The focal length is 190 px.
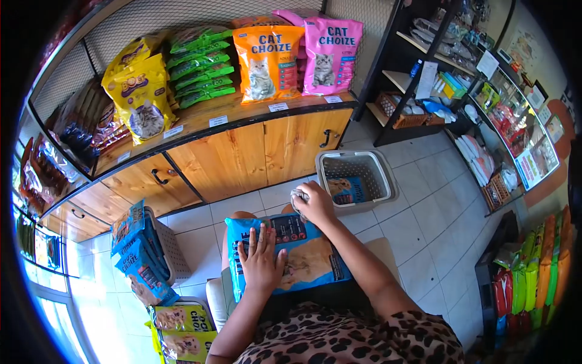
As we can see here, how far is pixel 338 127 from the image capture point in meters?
0.763

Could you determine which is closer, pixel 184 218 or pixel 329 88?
pixel 329 88

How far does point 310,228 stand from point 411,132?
1.293 m

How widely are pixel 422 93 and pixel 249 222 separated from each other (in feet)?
3.459

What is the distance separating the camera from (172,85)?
0.452 metres

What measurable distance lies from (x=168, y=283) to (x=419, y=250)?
1.362m

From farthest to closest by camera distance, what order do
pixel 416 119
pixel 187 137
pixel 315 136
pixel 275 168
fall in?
1. pixel 416 119
2. pixel 275 168
3. pixel 315 136
4. pixel 187 137

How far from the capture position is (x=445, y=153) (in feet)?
4.266

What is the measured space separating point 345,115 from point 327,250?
52.9cm

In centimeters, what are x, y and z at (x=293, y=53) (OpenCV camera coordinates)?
(-1.6, -39.5, 46.8)

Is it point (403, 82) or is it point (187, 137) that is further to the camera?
point (403, 82)

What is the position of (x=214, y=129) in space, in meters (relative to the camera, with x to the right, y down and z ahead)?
(-0.262, -0.163, 0.519)

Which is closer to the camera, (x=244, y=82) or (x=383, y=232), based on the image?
(x=244, y=82)

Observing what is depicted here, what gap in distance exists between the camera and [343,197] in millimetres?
948

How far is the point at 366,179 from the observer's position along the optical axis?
1079 mm

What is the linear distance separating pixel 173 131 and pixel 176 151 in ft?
0.273

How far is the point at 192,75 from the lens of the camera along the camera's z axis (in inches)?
17.76

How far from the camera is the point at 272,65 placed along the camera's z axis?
1.531 feet

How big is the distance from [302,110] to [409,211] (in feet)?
3.167

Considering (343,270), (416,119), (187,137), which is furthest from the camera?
(416,119)

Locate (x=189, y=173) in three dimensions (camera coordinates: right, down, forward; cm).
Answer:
(-44.5, -3.7, 66.4)

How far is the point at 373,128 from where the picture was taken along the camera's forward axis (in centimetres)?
129.6

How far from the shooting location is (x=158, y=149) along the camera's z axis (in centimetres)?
46.8
